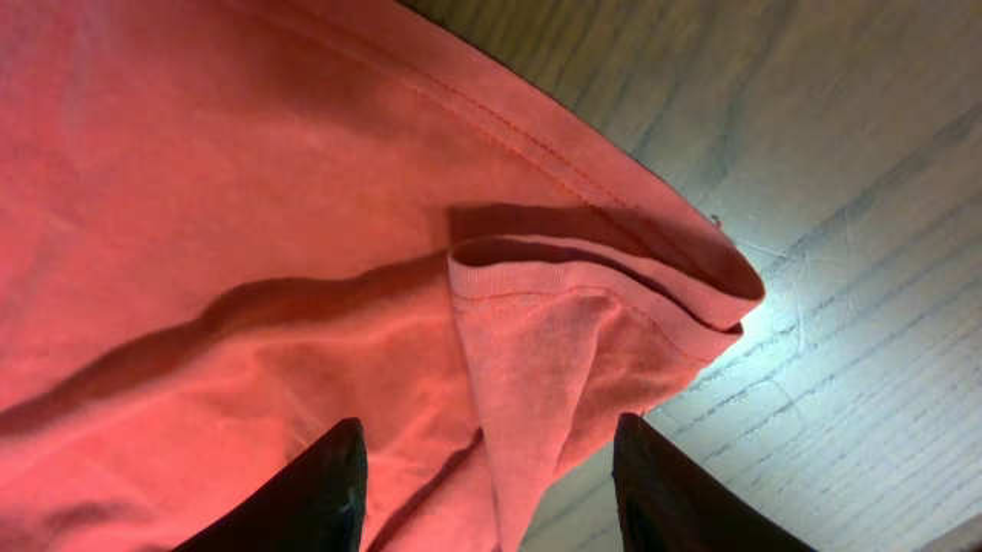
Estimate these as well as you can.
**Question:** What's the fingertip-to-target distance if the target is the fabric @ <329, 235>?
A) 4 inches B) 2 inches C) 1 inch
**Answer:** A

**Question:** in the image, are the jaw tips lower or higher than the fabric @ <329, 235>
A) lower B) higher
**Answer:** A

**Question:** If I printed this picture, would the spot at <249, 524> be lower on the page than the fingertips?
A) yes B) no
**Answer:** A

